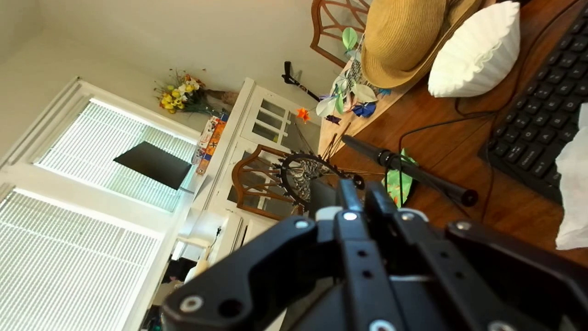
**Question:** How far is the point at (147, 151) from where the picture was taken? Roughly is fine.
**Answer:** Roughly 2.1 metres.

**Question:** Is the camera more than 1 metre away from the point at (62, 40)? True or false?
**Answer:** true

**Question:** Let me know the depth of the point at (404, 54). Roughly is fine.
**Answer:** The point at (404, 54) sits about 0.7 metres away.

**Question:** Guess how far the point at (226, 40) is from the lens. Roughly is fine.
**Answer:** It's roughly 2.2 metres from the lens.

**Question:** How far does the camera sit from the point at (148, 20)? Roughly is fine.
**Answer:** Close to 2.2 metres.

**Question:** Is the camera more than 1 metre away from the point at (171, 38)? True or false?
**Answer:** true

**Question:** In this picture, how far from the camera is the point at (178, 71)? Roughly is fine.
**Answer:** Its depth is about 2.5 metres.

